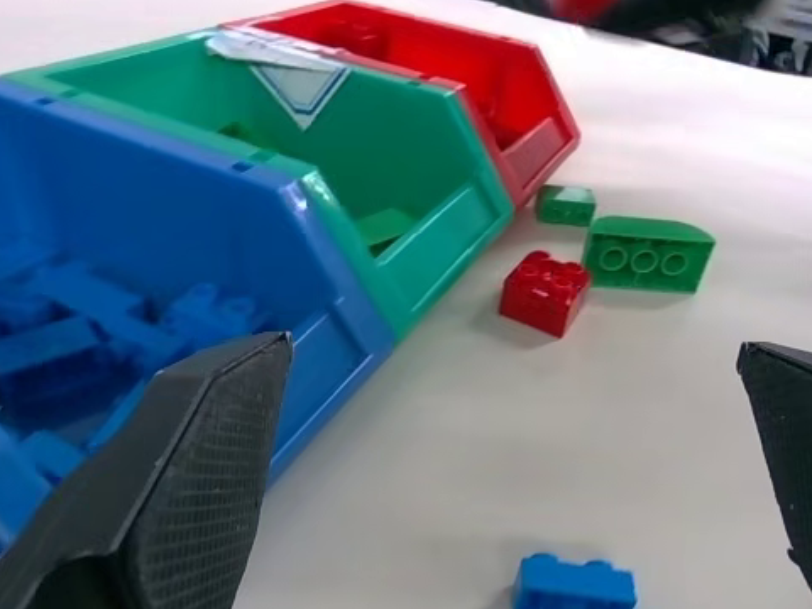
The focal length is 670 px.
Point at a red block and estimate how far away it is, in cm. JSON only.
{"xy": [545, 290], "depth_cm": 30.0}
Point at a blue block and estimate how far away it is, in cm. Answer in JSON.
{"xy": [591, 594], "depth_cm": 18.5}
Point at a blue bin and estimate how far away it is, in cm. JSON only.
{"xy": [19, 161], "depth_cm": 25.1}
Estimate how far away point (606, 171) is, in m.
0.454
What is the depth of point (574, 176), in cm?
44.1
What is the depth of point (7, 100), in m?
0.237
